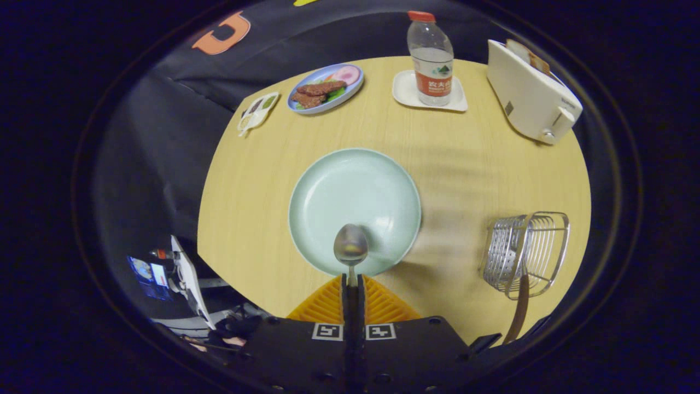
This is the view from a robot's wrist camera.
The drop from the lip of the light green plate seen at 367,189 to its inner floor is 0.9 inches.
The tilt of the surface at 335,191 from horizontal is 3 degrees.
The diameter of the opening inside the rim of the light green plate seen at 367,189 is 7.6 inches.
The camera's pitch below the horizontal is 66 degrees.
